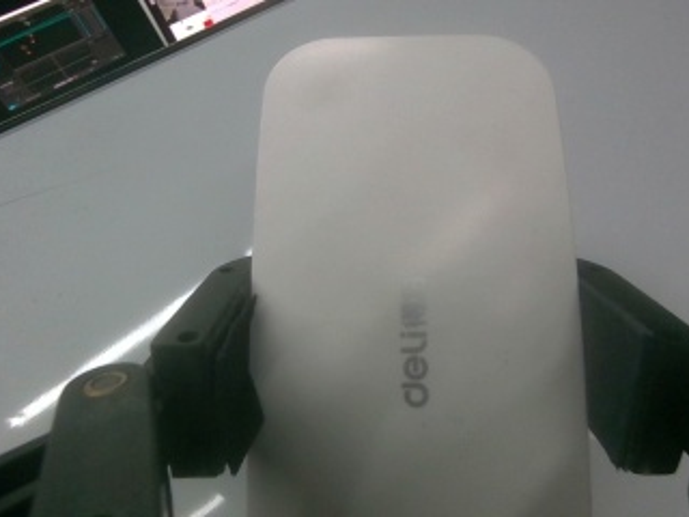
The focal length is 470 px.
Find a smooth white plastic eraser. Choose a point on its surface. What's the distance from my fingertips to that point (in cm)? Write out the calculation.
Where the fingertips would meet: at (401, 289), depth ≈ 11.4 cm
Smooth white plastic eraser: at (416, 360), depth ≈ 8.3 cm
Forward = object depth − fingertip depth = 8.3 − 11.4 = -3.1 cm
Right of the fingertips ≈ 0.0 cm
Down from the fingertips ≈ 1.1 cm
Distance = √(forward² + right² + down²) = √((-3.1)² + 0.0² + 1.1²) = 3.3 cm
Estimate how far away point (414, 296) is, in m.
0.085
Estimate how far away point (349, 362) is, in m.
0.084
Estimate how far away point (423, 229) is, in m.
0.088
